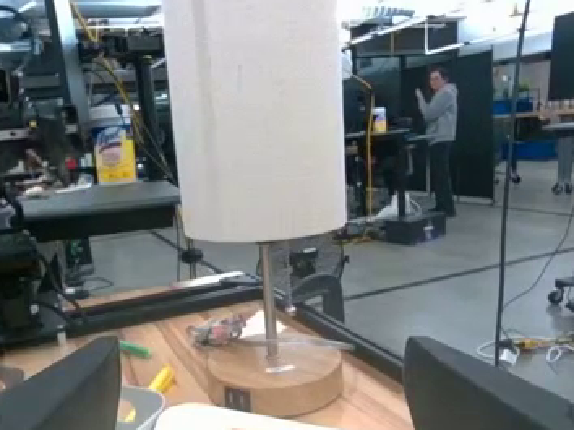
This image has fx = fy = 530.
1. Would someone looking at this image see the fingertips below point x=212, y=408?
No
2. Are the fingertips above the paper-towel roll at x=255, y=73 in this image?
No
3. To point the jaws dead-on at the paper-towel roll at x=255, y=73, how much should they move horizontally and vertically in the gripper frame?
1.9 cm to the right, then 5.6 cm up
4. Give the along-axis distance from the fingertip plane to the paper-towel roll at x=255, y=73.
About 32.7 cm
